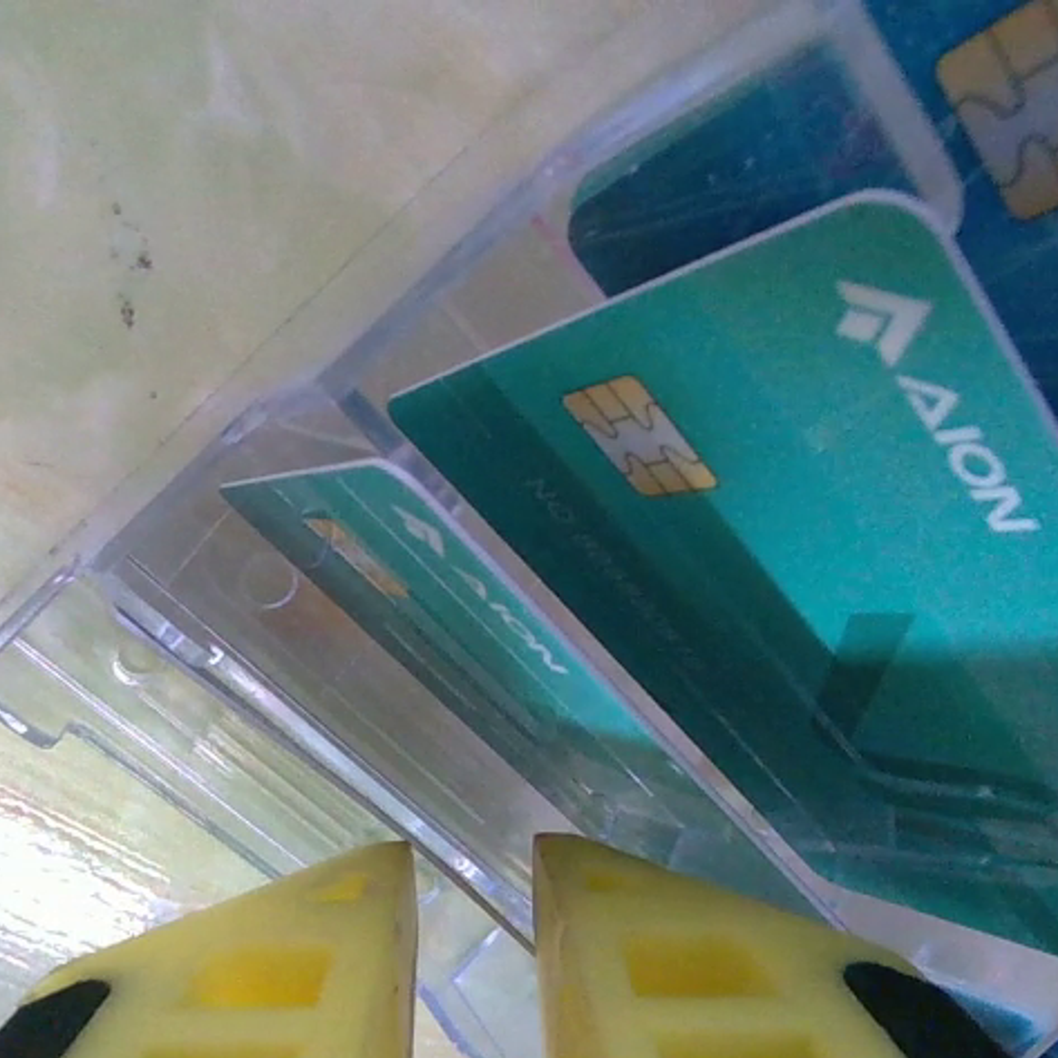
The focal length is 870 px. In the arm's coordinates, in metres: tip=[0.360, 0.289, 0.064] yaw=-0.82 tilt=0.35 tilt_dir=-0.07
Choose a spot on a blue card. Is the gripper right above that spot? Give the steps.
Blue card: pixel (1056, 137)
Where the gripper would land: (388, 703)
Offset right in the image ≈ 0.023 m
Offset up in the image ≈ 0.065 m
Image right, in the arm's axes = (cos(yaw), sin(yaw)) = (cos(-0.82), sin(-0.82)) = (0.682, -0.731)
Image up, in the arm's axes = (-sin(yaw), cos(yaw)) = (0.731, 0.682)
Move = offset right * image right + offset up * image up = 0.023 * (0.682, -0.731) + 0.065 * (0.731, 0.682) = (0.063, 0.028) m
Goal = tip + move = (0.360, 0.289) + (0.063, 0.028) = (0.423, 0.317) m
Distance to move = sqrt(0.063^2 + 0.028^2) = 0.069 m
Lined up (within 0.02 m)? 0.069 >= 0.02, so no
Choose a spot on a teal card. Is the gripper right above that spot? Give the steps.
Teal card: pixel (810, 515)
Where the gripper would land: (388, 703)
Offset right in the image ≈ 0.016 m
Offset up in the image ≈ 0.044 m
Image right, in the arm's axes = (cos(yaw), sin(yaw)) = (cos(-0.82), sin(-0.82)) = (0.682, -0.731)
Image up, in the arm's axes = (-sin(yaw), cos(yaw)) = (0.731, 0.682)
Move = offset right * image right + offset up * image up = 0.016 * (0.682, -0.731) + 0.044 * (0.731, 0.682) = (0.043, 0.018) m
Goal = tip + move = (0.360, 0.289) + (0.043, 0.018) = (0.403, 0.307) m
Distance to move = sqrt(0.043^2 + 0.018^2) = 0.047 m
Lined up (within 0.02 m)? 0.047 >= 0.02, so no
